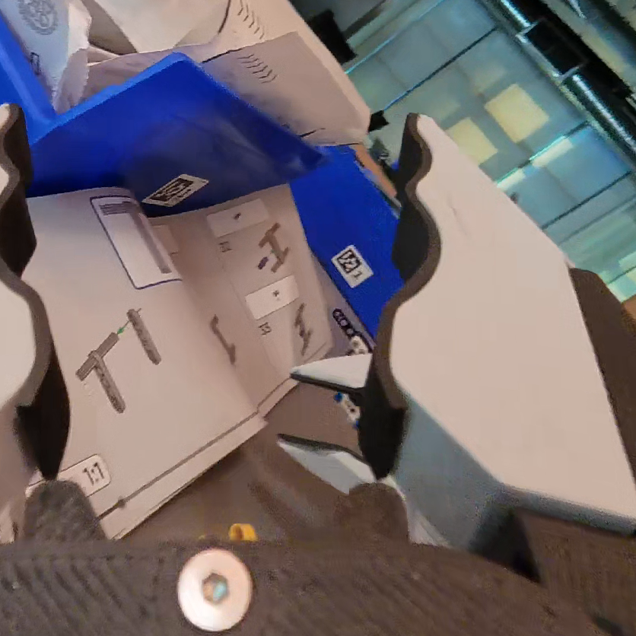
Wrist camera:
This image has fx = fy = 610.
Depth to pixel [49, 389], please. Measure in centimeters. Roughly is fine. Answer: 7 cm
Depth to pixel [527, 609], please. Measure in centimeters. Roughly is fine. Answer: 6 cm
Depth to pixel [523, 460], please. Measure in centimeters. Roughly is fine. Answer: 7 cm
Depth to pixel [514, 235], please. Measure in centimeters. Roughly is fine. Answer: 10 cm
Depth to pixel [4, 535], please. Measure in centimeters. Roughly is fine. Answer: 7 cm
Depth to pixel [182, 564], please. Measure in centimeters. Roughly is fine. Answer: 6 cm
